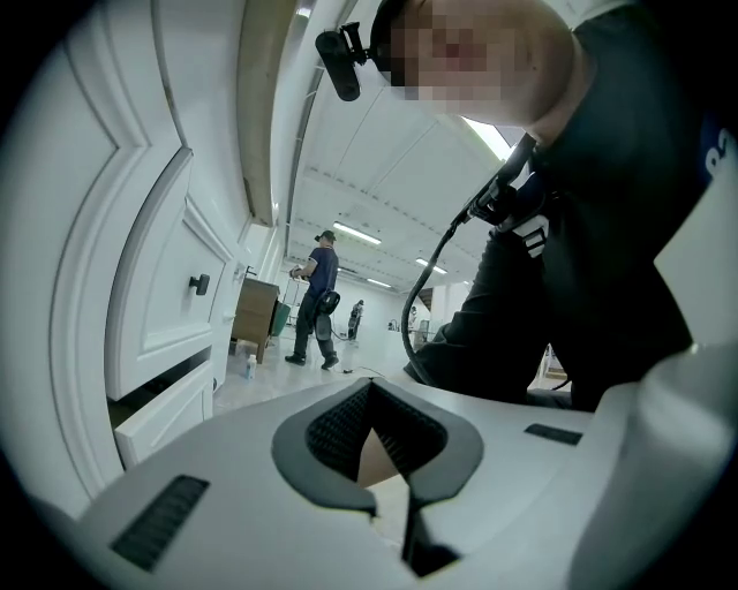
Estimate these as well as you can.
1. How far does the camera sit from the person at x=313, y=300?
About 1.82 m.
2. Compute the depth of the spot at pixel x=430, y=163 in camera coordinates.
Somewhere near 2.07 m.
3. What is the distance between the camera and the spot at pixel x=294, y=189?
2.73 m or so.
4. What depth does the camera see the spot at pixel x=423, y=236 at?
3.88 m.
